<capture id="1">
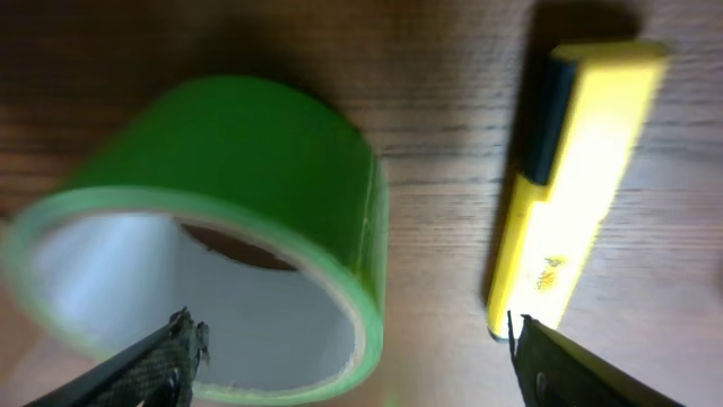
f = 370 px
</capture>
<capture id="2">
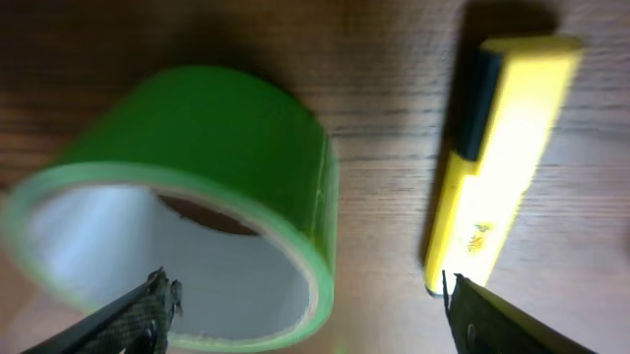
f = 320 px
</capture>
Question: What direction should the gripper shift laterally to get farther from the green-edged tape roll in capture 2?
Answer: right

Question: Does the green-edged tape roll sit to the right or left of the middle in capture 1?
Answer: left

